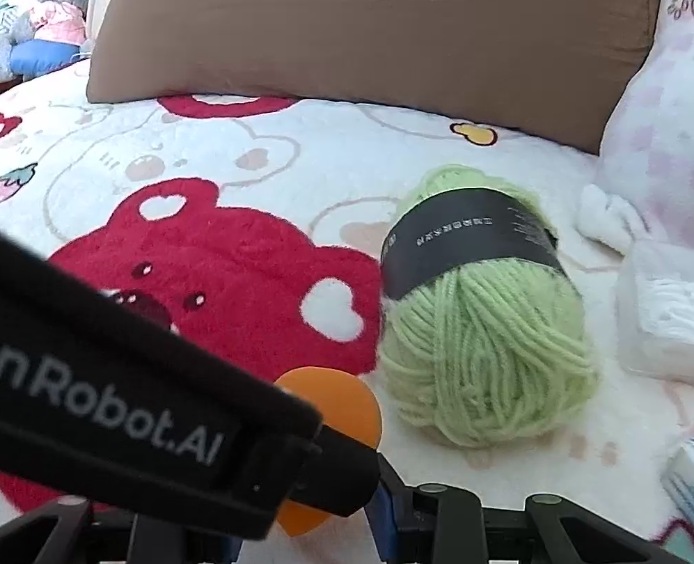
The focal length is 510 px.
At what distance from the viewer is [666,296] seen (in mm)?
201

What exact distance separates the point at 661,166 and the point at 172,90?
49.7 centimetres

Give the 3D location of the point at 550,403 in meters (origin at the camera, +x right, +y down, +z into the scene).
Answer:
(0.075, 0.042, 0.174)

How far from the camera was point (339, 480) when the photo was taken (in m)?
0.095

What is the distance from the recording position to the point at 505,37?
1.135 feet

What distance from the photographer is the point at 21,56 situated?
96.1 centimetres

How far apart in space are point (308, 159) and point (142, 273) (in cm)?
15.5

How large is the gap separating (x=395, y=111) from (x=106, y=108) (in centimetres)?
36.7

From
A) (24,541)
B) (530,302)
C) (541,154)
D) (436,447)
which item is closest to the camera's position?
(24,541)

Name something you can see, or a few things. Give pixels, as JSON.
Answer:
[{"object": "sponge", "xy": [337, 404]}]

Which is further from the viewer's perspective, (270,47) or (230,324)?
(270,47)

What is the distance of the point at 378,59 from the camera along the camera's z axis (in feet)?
1.350

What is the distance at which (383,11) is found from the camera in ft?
1.259

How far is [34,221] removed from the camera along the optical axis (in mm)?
360

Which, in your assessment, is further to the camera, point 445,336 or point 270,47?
point 270,47

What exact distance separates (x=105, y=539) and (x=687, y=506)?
7.22 inches

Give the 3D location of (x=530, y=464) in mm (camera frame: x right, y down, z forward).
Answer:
(69, 66, 176)

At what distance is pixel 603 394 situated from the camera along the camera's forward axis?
19.7cm
